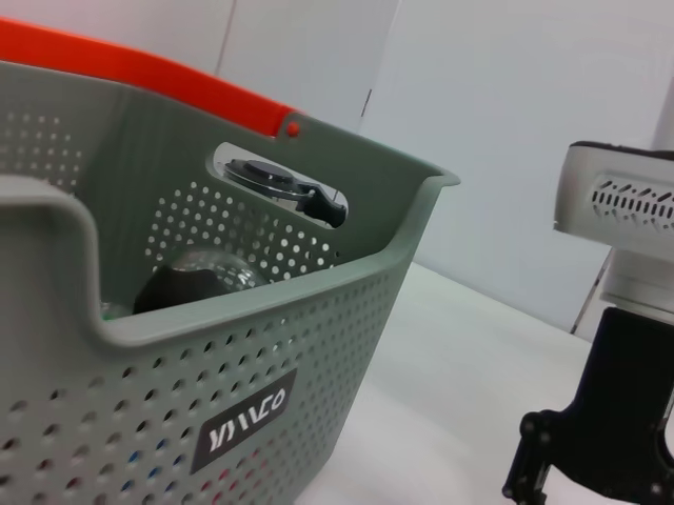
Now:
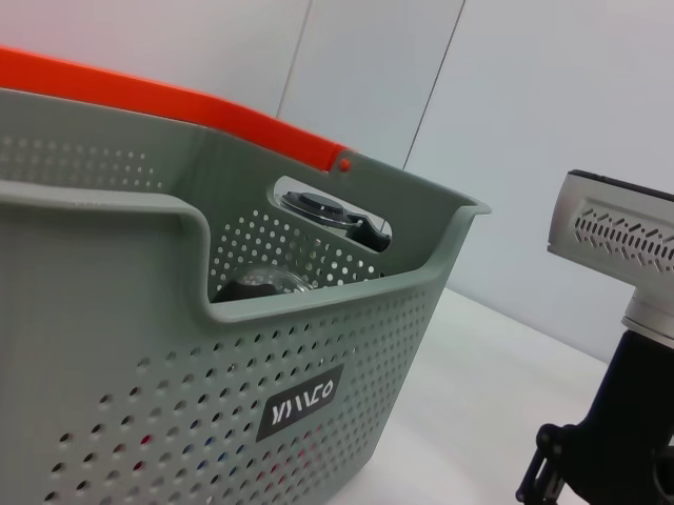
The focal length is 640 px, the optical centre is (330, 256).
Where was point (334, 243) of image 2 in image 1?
[283, 218]
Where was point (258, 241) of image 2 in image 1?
[198, 217]
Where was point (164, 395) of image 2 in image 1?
[55, 442]
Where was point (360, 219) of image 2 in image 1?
[312, 189]
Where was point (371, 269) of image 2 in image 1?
[325, 247]
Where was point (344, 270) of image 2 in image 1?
[296, 249]
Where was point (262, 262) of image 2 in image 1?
[203, 241]
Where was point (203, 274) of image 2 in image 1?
[92, 286]
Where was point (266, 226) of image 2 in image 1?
[207, 200]
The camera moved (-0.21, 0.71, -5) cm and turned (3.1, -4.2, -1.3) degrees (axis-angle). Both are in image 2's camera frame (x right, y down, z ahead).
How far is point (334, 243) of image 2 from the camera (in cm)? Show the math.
In image 1: (283, 218)
Lens distortion: small
With the camera's turn undone = (283, 218) rotated by (-3.1, 4.2, 1.3) degrees = (331, 252)
Disparity in y = 252 − 243 = 9 px, too small to triangulate
Depth ≈ 48.1 cm
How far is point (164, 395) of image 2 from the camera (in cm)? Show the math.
In image 1: (55, 442)
Lens distortion: small
With the camera's turn undone = (55, 442) rotated by (-3.1, 4.2, 1.3) degrees = (100, 469)
Disparity in y = 469 − 395 = 74 px
Pixels from centre = 469 − 256 = 213 px
Depth = (focal length × move down − pixels from centre × move ahead) ÷ disparity = (640 × 0.71 − 213 × (-5)) ÷ 74 = (454.4 − (-1065)) ÷ 74 = 1519.4 ÷ 74 = 20.5 cm
